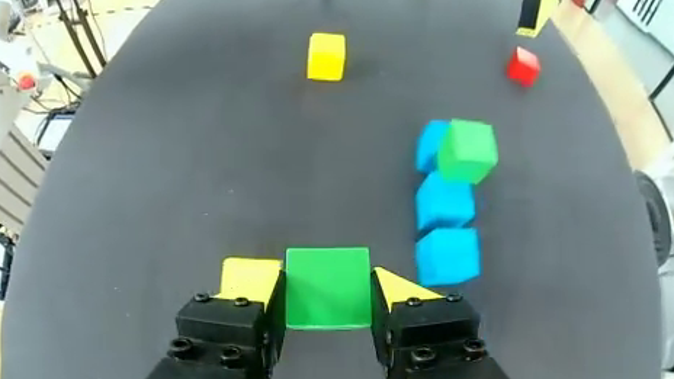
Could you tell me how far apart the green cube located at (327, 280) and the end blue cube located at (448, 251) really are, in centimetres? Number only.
10
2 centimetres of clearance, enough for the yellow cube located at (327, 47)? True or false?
False.
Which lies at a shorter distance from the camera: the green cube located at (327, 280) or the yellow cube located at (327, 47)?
green cube
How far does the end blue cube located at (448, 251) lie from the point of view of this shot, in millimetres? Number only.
169
